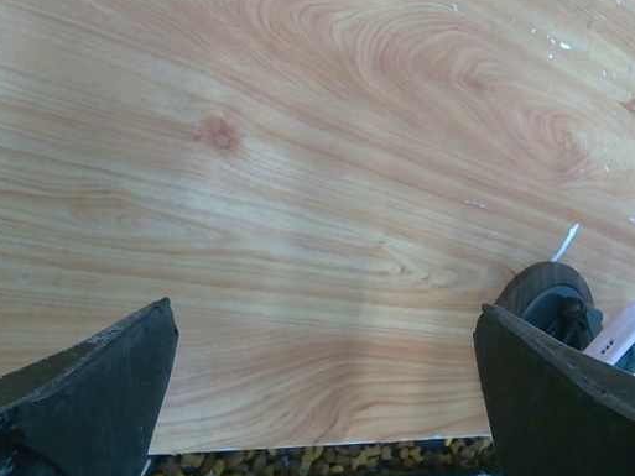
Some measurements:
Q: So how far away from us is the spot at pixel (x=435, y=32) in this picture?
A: 23.2cm
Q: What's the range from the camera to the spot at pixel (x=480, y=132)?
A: 25.4cm
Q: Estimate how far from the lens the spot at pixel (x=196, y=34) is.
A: 17.9cm
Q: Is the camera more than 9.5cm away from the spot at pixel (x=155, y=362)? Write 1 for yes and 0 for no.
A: 1
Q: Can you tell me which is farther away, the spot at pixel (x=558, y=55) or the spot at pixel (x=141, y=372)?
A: The spot at pixel (x=558, y=55)
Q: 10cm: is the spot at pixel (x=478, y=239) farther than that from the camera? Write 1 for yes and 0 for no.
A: 1
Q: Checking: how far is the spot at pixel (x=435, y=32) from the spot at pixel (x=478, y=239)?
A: 9.8cm
